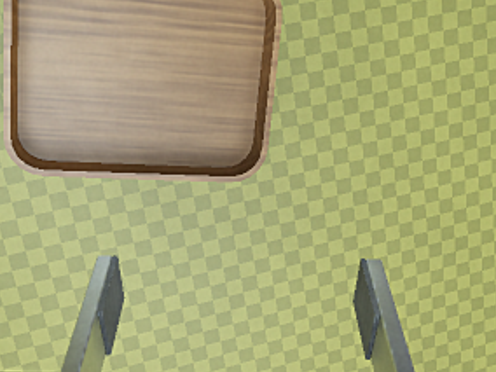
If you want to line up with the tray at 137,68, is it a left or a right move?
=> Left.
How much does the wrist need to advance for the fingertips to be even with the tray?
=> 0.176 metres.
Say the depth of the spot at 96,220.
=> 0.302 metres.
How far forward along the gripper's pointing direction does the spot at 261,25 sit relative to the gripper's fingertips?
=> 0.198 metres.
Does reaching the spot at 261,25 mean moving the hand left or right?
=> Right.
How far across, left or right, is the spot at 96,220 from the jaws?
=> Left by 0.080 metres.
